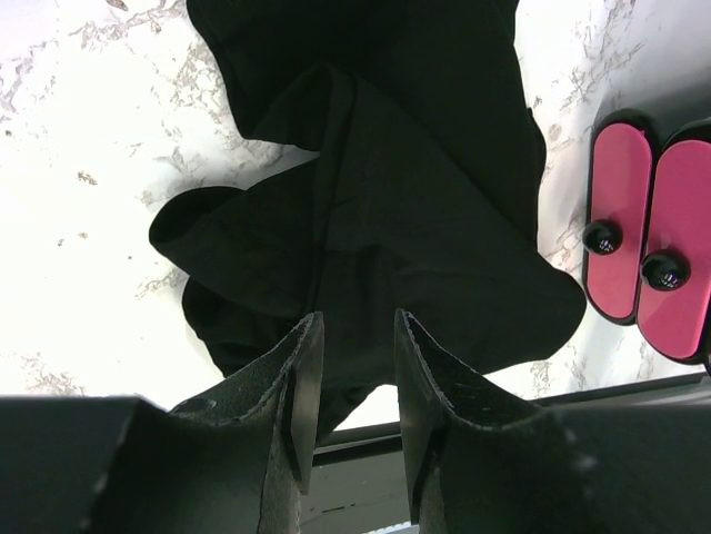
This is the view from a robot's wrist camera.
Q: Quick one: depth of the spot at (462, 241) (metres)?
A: 0.263 m.
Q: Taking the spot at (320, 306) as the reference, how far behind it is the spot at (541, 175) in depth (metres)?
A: 0.077 m.
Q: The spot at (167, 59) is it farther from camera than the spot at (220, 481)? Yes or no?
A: Yes.
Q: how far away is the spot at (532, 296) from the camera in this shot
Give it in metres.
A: 0.304 m.
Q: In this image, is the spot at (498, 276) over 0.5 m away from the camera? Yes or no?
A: No.
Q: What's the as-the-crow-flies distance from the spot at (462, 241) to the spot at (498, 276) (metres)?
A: 0.045 m.
